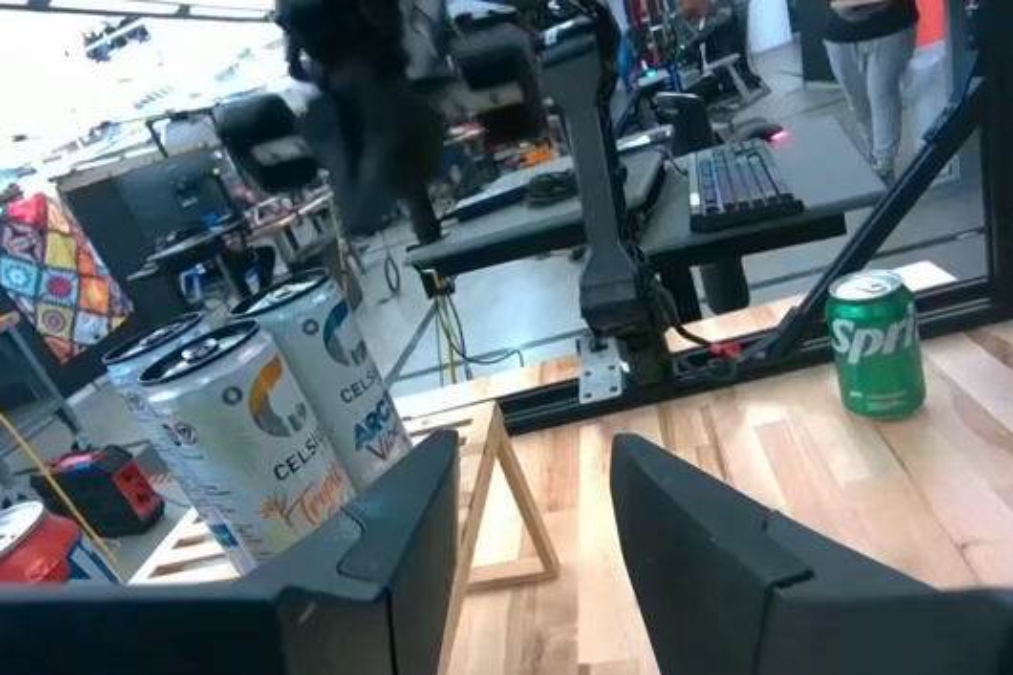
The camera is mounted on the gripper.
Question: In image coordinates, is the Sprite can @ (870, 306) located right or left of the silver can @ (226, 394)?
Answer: Right.

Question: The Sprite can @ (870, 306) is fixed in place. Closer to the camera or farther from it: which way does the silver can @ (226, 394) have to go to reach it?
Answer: Farther.

